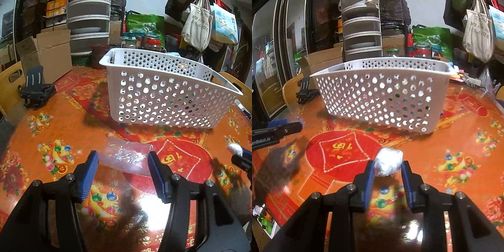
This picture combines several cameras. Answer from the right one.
I'd like to know the width of the white cotton ball located at (388,162). Measure in millimeters. 29
Depth reading at the white cotton ball located at (388,162) (millimeters)? 113
Between the white cotton ball located at (388,162) and the perforated white basket located at (380,97), how far is it (millimeters)? 111
